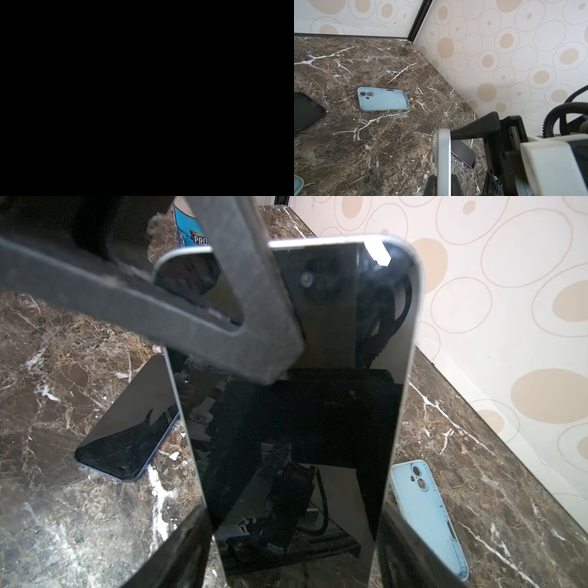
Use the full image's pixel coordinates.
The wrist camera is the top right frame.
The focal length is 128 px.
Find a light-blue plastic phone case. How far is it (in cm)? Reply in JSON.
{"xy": [383, 99], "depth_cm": 40.5}
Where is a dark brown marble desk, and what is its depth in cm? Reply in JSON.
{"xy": [359, 153], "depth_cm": 29.0}
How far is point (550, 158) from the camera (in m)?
0.070
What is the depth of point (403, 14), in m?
0.643
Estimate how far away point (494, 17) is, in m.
0.587
